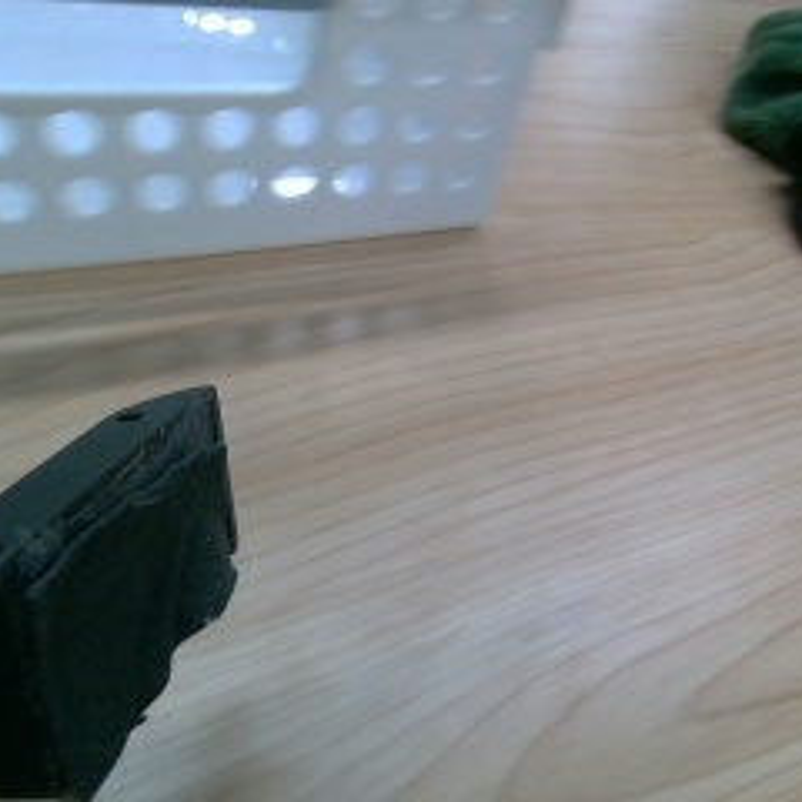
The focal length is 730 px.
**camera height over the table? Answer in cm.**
12.7 centimeters

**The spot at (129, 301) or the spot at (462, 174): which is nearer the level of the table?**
the spot at (129, 301)

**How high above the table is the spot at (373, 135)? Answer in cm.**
3.5 centimeters

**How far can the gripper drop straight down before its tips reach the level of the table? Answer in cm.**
4.4 centimeters

